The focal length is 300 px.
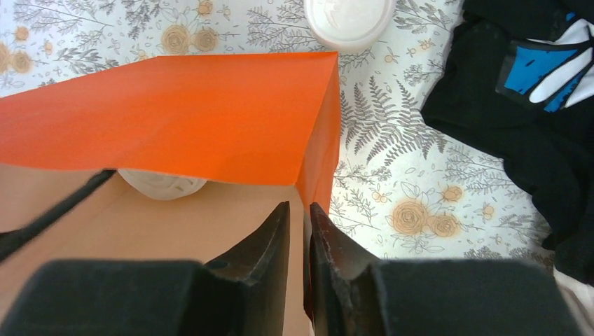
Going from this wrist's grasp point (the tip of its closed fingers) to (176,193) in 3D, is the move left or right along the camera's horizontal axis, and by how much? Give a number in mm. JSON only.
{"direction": "left", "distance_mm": 113}

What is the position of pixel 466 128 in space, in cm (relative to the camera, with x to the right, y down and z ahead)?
(17.6, -4.5, 31.7)

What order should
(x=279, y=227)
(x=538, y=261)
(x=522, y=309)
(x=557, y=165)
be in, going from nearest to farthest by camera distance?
1. (x=522, y=309)
2. (x=279, y=227)
3. (x=557, y=165)
4. (x=538, y=261)

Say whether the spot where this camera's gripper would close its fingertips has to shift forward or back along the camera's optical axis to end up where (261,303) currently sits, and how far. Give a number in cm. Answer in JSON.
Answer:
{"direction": "back", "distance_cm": 9.2}

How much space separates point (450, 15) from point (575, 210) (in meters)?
0.237

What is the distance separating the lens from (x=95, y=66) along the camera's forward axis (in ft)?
1.341

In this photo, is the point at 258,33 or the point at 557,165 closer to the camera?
the point at 557,165

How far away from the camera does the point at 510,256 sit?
1.153ft

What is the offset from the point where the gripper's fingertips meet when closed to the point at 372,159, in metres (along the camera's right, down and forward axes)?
(0.088, -0.032, 0.215)

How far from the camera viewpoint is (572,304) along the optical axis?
27.7cm

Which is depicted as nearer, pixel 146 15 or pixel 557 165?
pixel 557 165

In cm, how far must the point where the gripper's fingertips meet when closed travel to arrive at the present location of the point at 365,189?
23.5

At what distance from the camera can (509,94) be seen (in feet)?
0.947

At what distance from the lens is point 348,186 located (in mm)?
372

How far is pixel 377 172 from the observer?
365 mm

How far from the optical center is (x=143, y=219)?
0.928 feet

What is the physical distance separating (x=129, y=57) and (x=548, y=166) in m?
0.510

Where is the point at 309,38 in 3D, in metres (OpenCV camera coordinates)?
(0.012, -0.158, 0.359)

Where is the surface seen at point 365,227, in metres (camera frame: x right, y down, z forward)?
(0.082, 0.069, 0.375)

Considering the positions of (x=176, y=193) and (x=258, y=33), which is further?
(x=258, y=33)

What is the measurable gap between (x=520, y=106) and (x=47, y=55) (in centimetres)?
59.0

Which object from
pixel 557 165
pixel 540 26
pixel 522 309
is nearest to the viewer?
pixel 522 309

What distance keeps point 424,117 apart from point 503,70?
0.086 m

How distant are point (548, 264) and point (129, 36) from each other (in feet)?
1.923

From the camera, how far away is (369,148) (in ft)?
1.191

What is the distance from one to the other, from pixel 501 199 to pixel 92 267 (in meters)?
0.404

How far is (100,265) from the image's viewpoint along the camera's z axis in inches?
1.31
